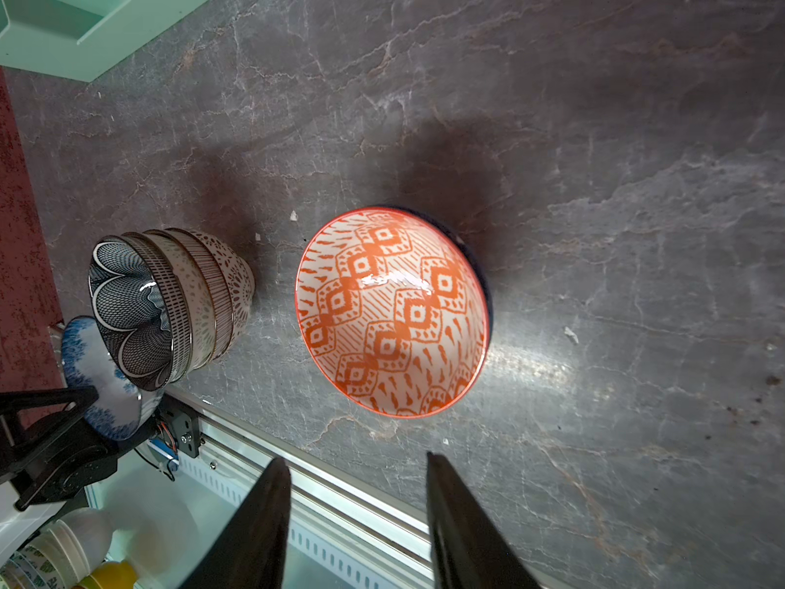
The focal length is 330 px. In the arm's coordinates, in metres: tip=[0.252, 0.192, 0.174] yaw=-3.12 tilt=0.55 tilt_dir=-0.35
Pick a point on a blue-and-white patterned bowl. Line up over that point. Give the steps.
Blue-and-white patterned bowl: at (125, 406)
Spot straight below the gripper: (458, 325)
Offset right in the image ≈ -0.355 m
Offset up in the image ≈ -0.153 m
Image right, in the arm's axes = (cos(yaw), sin(yaw)) = (cos(-3.12), sin(-3.12)) = (-1.000, -0.022)
Image up, in the arm's axes = (-sin(yaw), cos(yaw)) = (0.022, -1.000)
Move = offset right · image right + offset up · image up = -0.355 · (-1.000, -0.022) + (-0.153) · (0.022, -1.000) = (0.352, 0.161) m
Goal = tip + move = (0.252, 0.192) + (0.352, 0.161) = (0.604, 0.353) m
Length of the move = √(0.352² + 0.161²) = 0.387 m
Lined up to begin with (within 0.02 m)? 0.387 ≥ 0.02, so no
